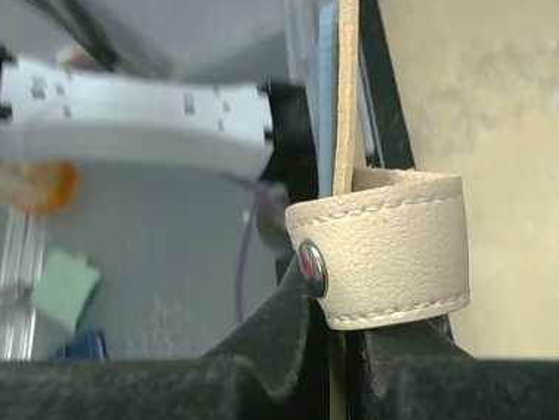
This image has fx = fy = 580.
Can you tell me which is farther away, the spot at (135, 59) or the snap strap located at (391, 262)?
Answer:
the spot at (135, 59)
Would the spot at (179, 340) be more than 100 cm from the camera in this shot? Reply YES or NO.
Answer:
NO
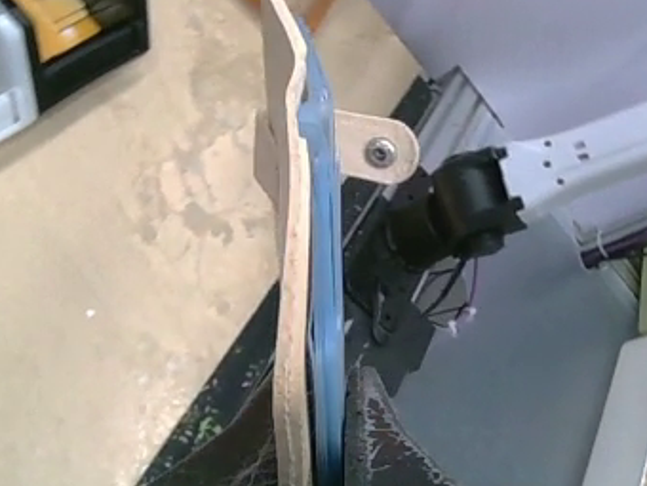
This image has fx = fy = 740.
Can you tell me which is farther away, the spot at (431, 319) or the spot at (499, 204)?
Answer:
the spot at (431, 319)
Would the spot at (25, 340) be more than 30 cm from the camera in this shot? Reply YES or NO.
Answer:
YES
